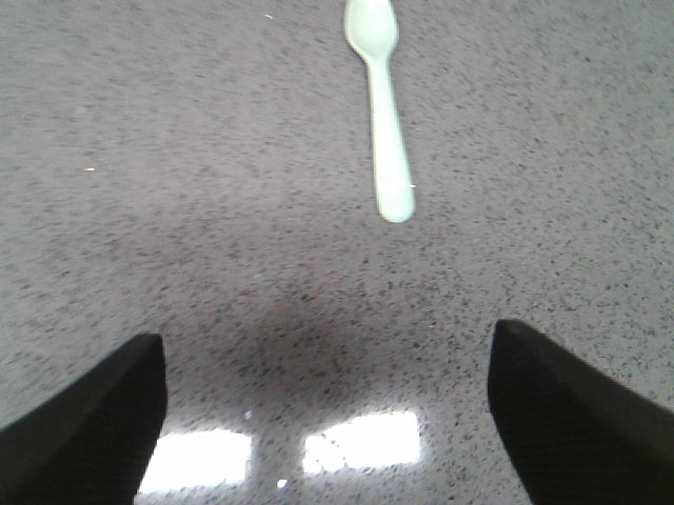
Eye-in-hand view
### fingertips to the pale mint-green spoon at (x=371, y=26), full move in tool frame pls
right 3.3 cm, then up 7.0 cm, then forward 25.3 cm

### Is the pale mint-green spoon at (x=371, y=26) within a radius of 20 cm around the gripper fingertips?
no

